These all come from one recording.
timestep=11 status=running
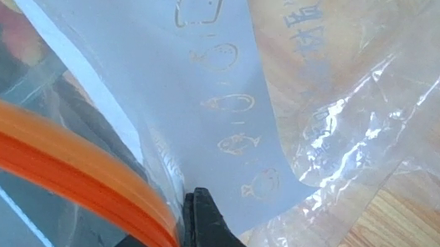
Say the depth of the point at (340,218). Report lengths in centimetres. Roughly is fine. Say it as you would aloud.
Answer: thirty centimetres
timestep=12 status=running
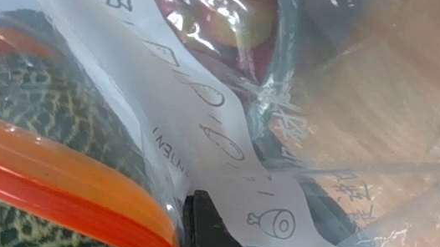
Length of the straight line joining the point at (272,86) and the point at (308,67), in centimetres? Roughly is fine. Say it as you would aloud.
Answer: two centimetres
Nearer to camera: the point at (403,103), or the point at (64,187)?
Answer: the point at (64,187)
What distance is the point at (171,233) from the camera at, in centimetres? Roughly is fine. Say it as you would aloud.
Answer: ten centimetres
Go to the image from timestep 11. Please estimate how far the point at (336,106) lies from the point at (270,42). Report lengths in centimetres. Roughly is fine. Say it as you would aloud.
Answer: five centimetres
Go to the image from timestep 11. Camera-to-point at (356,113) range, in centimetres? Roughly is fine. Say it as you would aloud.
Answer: twenty-eight centimetres
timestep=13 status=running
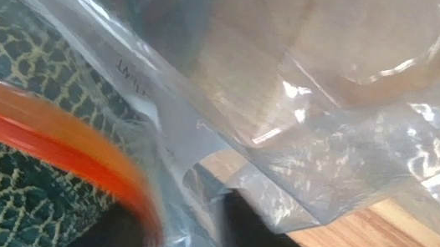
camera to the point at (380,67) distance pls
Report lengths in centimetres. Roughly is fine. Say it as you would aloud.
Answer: twenty-three centimetres
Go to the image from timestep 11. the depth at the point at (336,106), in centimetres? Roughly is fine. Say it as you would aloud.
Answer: twenty-eight centimetres
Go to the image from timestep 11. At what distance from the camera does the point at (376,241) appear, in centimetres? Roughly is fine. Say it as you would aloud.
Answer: twenty-nine centimetres
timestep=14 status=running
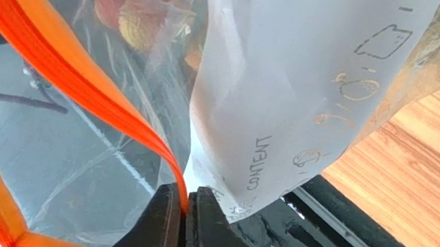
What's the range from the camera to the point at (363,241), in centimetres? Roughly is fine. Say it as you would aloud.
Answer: thirty-seven centimetres
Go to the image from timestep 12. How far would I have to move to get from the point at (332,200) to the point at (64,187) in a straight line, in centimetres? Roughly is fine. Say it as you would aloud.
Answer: twenty-two centimetres
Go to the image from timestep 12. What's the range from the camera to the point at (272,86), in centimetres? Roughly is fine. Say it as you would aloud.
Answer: thirty centimetres
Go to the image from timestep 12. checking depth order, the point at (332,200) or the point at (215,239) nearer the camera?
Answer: the point at (215,239)
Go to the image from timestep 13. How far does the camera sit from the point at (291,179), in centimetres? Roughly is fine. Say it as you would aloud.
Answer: thirty-one centimetres
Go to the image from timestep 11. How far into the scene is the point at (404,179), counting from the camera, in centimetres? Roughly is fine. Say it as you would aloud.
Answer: twenty-seven centimetres
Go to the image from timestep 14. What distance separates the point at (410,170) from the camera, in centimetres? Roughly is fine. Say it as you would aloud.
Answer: thirty-two centimetres
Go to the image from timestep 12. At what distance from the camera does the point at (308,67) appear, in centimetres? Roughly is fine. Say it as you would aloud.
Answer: twenty-nine centimetres
